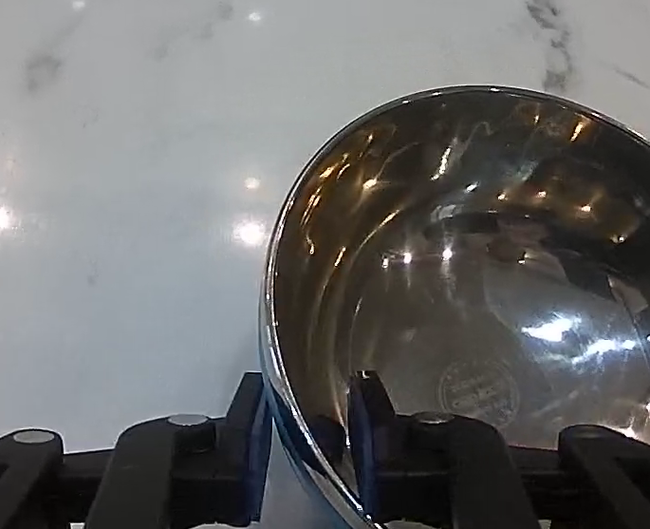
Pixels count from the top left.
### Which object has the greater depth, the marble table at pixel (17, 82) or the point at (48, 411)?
That would be the marble table at pixel (17, 82).

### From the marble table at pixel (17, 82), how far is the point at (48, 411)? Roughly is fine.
Estimated: 13 cm.

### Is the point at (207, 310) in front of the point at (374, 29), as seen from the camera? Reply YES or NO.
YES.

